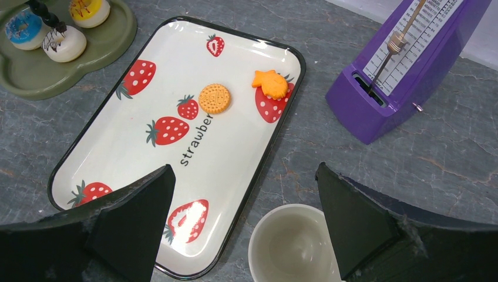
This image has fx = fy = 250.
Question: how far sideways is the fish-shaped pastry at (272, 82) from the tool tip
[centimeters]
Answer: Just about 3.7 cm to the right.

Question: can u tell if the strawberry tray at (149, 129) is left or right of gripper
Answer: Should be left.

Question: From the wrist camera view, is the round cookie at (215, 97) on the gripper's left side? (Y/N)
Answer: Y

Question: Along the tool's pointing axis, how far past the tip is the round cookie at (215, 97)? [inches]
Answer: Around 8.1 in to go.

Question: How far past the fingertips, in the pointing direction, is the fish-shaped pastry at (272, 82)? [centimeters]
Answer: 21.5 cm from the fingertips.

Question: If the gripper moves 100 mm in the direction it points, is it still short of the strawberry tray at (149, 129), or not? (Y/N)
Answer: Y

